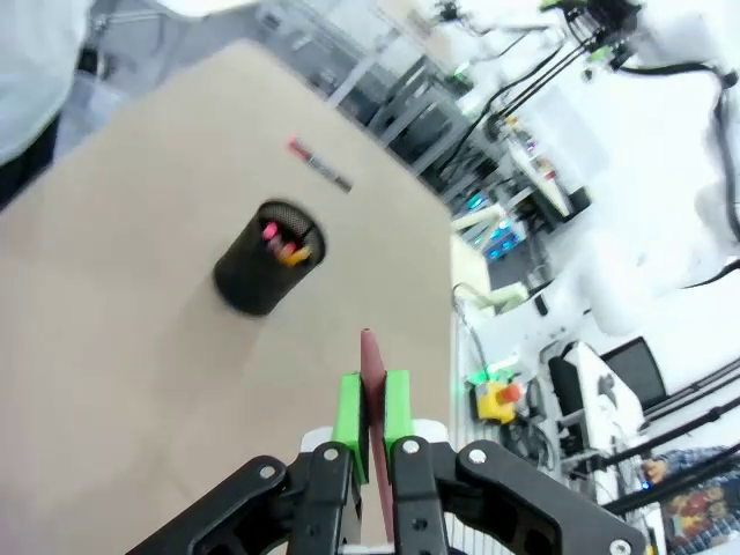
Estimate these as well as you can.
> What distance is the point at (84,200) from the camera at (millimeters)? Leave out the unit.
356
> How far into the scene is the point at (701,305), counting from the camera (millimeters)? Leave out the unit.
2161
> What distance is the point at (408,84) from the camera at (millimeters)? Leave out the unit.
2550
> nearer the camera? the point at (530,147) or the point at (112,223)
point at (112,223)
